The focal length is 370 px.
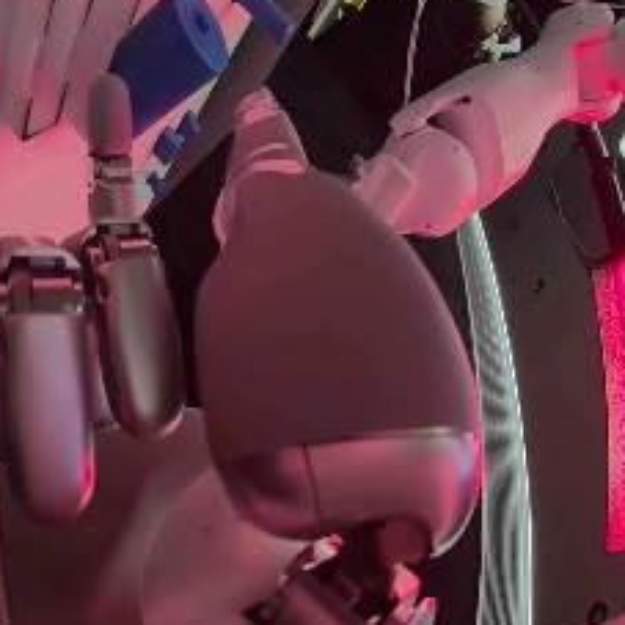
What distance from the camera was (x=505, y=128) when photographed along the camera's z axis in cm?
34.6

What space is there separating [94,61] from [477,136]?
359 millimetres

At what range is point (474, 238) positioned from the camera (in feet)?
9.579

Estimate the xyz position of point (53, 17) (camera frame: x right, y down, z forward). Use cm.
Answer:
(-6.8, -6.4, 6.9)

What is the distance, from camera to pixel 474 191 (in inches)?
13.50

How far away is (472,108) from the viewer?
35.0 centimetres

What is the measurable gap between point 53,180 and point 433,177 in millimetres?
300

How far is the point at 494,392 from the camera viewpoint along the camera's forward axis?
7.160 feet

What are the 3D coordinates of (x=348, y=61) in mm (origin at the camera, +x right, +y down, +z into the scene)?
(340, -1422, 2502)

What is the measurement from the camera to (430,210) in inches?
13.13

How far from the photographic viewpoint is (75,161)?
0.552ft

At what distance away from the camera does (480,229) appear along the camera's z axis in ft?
9.508

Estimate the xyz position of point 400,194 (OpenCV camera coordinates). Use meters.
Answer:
(0.077, -0.076, 0.314)

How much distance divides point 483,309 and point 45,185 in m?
2.738

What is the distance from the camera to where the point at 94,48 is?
9.6 centimetres
